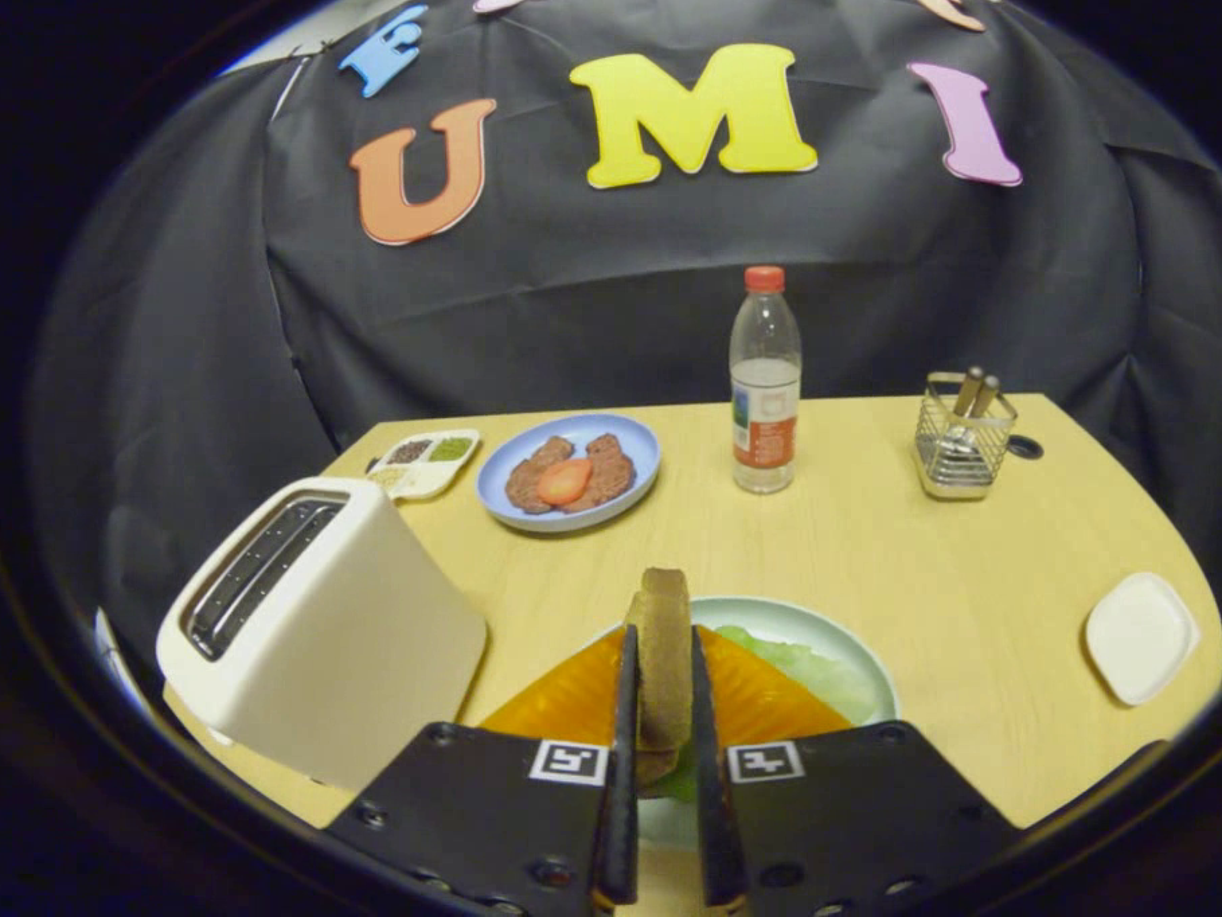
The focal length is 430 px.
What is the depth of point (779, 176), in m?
0.525
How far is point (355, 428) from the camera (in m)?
0.752
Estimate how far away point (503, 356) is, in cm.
69.8
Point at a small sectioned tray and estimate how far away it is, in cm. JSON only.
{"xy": [416, 471], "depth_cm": 49.3}
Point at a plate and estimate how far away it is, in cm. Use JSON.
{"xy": [582, 428], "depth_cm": 54.0}
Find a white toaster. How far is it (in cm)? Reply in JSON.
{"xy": [338, 616], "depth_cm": 14.0}
